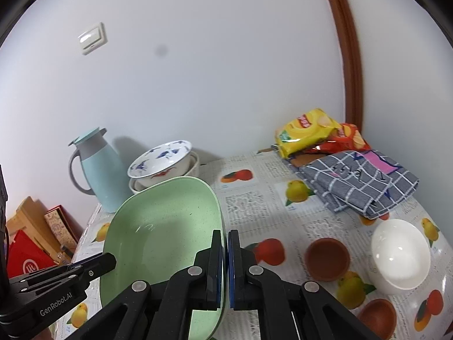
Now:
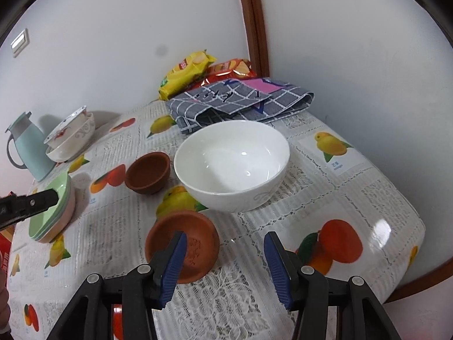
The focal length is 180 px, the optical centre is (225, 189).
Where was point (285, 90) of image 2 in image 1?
[400, 173]
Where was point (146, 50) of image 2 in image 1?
[258, 93]
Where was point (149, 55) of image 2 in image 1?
[261, 99]
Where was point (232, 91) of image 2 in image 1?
[361, 168]
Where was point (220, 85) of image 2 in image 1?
[350, 159]
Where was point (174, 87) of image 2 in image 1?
[297, 146]
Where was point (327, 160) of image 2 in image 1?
[429, 246]
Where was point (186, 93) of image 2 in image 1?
[319, 160]
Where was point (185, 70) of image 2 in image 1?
[309, 131]
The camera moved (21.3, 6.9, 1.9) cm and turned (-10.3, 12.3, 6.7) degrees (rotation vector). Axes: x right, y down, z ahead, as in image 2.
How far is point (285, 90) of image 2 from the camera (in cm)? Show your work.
In image 1: (400, 173)
Lens distortion: too large to triangulate
Estimated depth ≈ 31.4 cm
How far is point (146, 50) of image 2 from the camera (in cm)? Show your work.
In image 1: (258, 93)
Lens distortion: too large to triangulate
Estimated depth ≈ 40.1 cm
